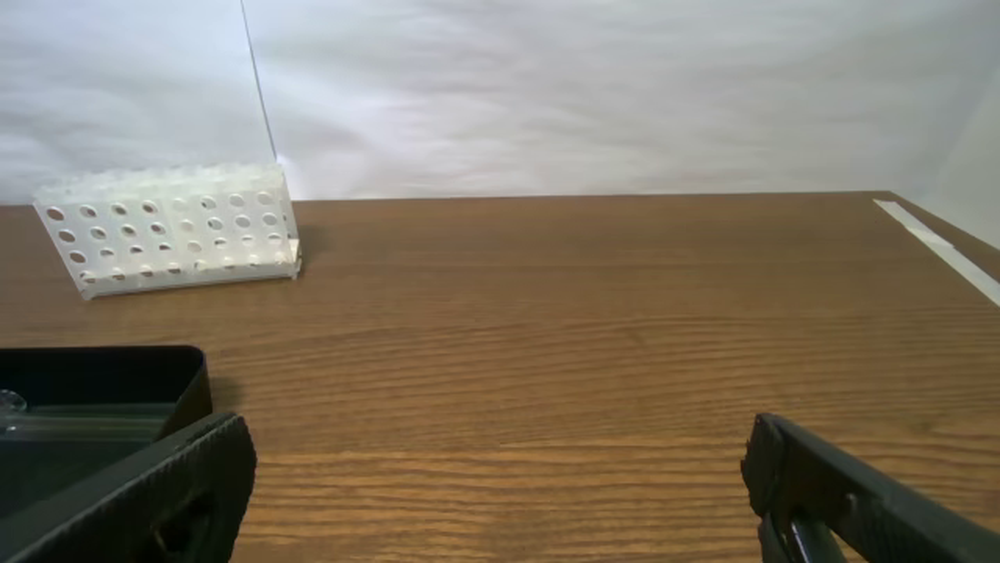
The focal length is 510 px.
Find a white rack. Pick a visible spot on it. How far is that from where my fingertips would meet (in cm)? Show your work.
Where the fingertips would meet: pixel (499, 443), depth ≈ 9.9 cm
White rack: pixel (153, 229), depth ≈ 42.7 cm
Forward = object depth - fingertip depth = 42.7 - 9.9 = 32.8 cm
Right of the fingertips ≈ -28.9 cm
Down from the fingertips ≈ -7.9 cm
Distance = √(forward² + right² + down²) = √(32.8² + (-28.9)² + (-7.9)²) = 44.4 cm
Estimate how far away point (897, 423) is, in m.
0.333
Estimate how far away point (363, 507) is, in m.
0.277
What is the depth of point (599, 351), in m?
0.392
